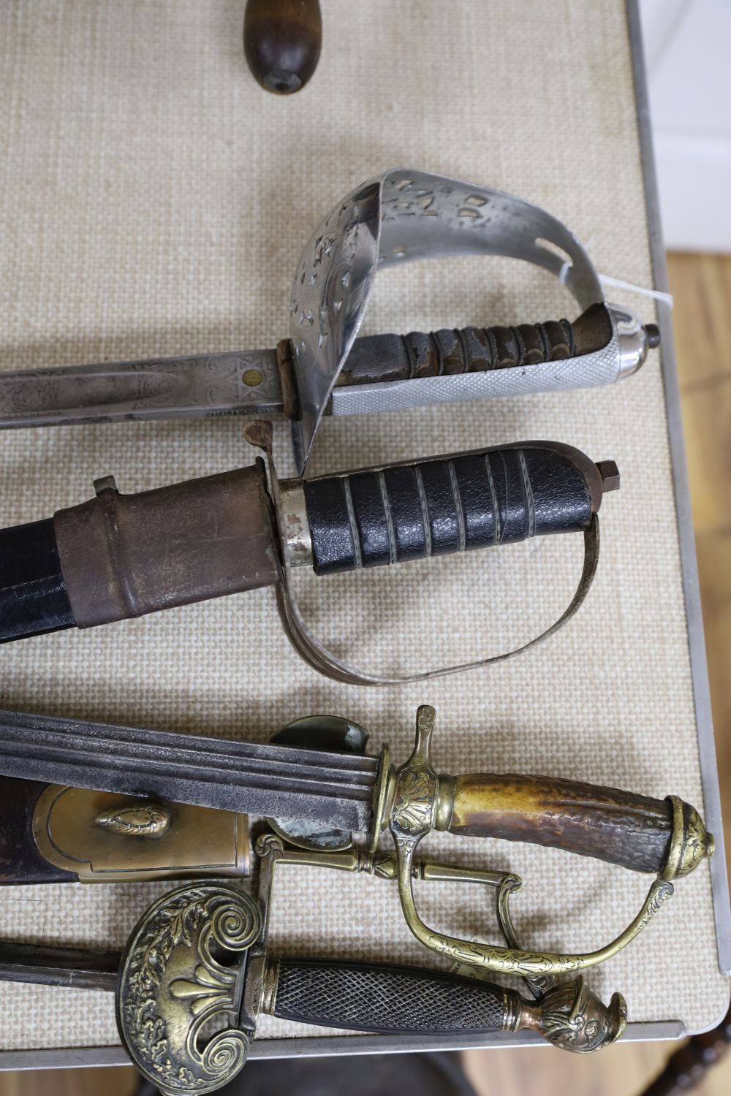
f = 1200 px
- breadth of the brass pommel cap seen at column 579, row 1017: 3 cm
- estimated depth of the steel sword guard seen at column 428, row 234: 61 cm
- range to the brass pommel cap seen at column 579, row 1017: 53 cm
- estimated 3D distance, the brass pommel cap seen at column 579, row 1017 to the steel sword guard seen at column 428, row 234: 38 cm
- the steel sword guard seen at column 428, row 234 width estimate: 11 cm
